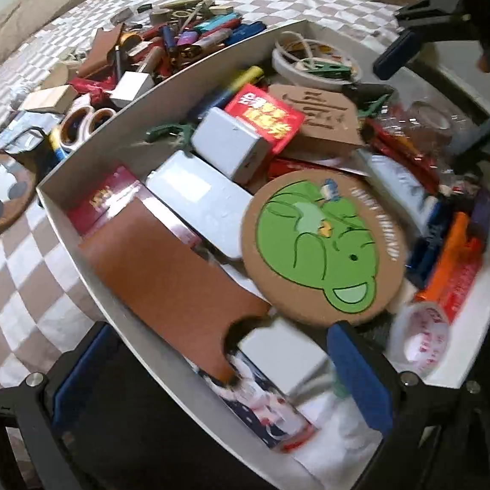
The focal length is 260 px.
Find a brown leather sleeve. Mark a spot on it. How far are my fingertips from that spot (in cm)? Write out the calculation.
Where the fingertips would meet: pixel (218, 318), depth ≈ 13.1 cm
Brown leather sleeve: pixel (171, 282), depth ≈ 12.9 cm
Ahead = object depth − fingertip depth = 12.9 − 13.1 = -0.2 cm
Right of the fingertips ≈ -2.4 cm
Down from the fingertips ≈ -1.9 cm
Distance = √(ahead² + right² + down²) = √((-0.2)² + (-2.4)² + (-1.9)²) = 3.1 cm
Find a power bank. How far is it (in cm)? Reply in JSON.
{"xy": [205, 209], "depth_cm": 15.9}
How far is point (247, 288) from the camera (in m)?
0.155
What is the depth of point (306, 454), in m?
0.108
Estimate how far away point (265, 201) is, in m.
0.143
